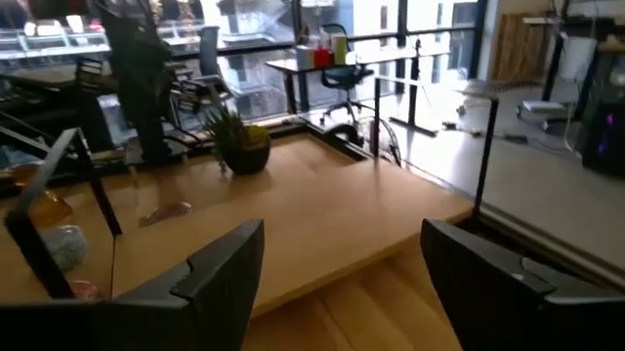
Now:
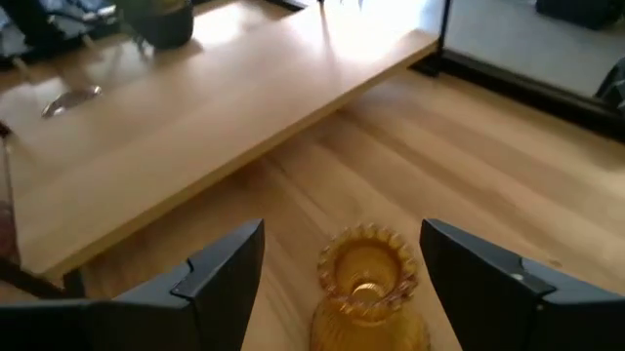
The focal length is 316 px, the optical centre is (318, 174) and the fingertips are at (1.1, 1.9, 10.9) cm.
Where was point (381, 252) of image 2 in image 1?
out of view
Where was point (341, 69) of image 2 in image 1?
[389, 222]
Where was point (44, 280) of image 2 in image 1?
out of view
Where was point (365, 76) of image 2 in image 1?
[409, 232]
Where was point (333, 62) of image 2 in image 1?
[382, 215]
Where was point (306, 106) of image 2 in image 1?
[357, 252]
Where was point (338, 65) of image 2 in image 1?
[386, 218]
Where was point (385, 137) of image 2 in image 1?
[421, 290]
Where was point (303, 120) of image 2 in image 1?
[353, 264]
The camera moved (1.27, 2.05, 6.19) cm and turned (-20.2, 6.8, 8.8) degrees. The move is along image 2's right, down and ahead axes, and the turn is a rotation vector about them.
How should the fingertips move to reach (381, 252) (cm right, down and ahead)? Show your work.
Same point in image 1: out of view, so can't triangulate
Depth by eye ≈ 13.7 cm
Right of the camera = (x - centre x) * depth / focal length = (381 - 318) * 13.7 / 316 = 2.7 cm
Down from the camera = (y - centre y) * depth / focal length = (252 - 174) * 13.7 / 316 = 3.4 cm
From the fingertips = (right, down, depth) - fingertips = (2.7, 3.4, 13.7) - (1.1, 1.9, 10.9) = (1.6, 1.5, 2.8) cm
Would the fingertips close on that exact spot? no
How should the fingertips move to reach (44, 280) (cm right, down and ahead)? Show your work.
Same point in image 1: out of view, so can't triangulate
Depth by eye ≈ 19.7 cm
Right of the camera ≈ -17.3 cm
Down from the camera ≈ 6.7 cm
From the fingertips = (right, down, depth) - fingertips = (-17.3, 6.7, 19.7) - (1.1, 1.9, 10.9) = (-18.4, 4.8, 8.8) cm
Would the fingertips close on that exact spot? no
